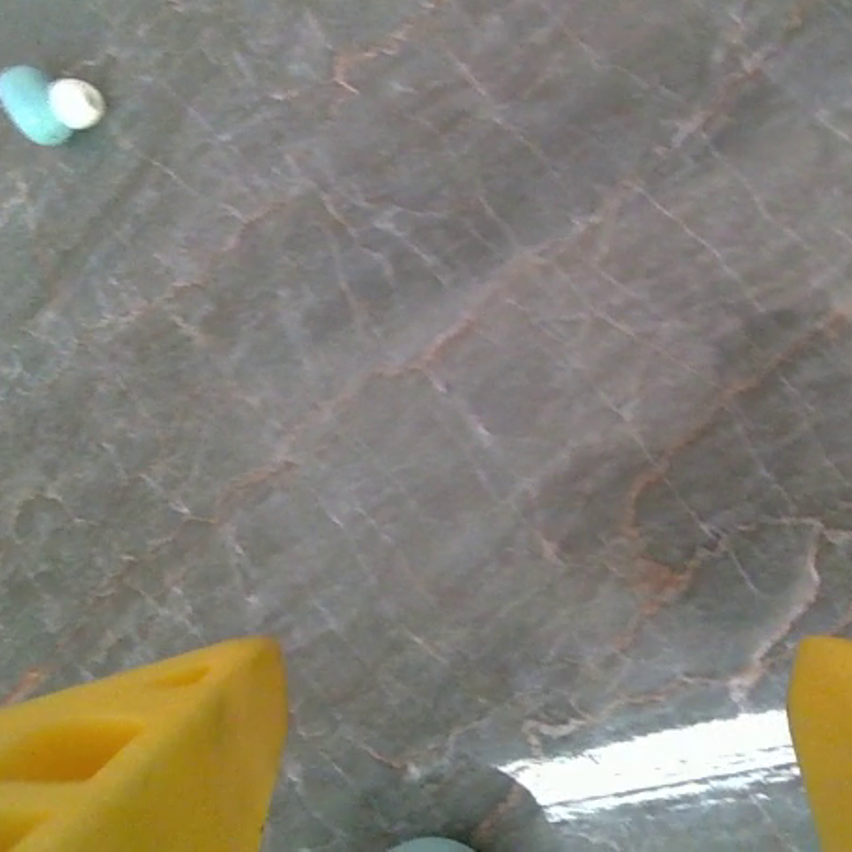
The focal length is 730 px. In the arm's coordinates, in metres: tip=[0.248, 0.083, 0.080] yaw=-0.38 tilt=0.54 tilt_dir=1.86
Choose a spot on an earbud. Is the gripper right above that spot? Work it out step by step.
Earbud: at (40, 107)
Where the gripper would land: (646, 552)
Gap right in the picture ≈ -0.156 m
Gap up in the picture ≈ 0.108 m
Picture right, in the arm's axes = (cos(yaw), sin(yaw)) = (cos(-0.38), sin(-0.38)) = (0.929, -0.371)
Picture up, in the arm's axes = (-sin(yaw), cos(yaw)) = (0.371, 0.929)
Move = gap right × picture right + gap up × picture up = -0.156 × (0.929, -0.371) + 0.108 × (0.371, 0.929) = (-0.105, 0.158) m
Target = tip + move = (0.248, 0.083) + (-0.105, 0.158) = (0.143, 0.241) m
Distance to move = √((-0.105)² + 0.158²) = 0.190 m
Lined up (within 0.02 m)? 0.190 ≥ 0.02, so no
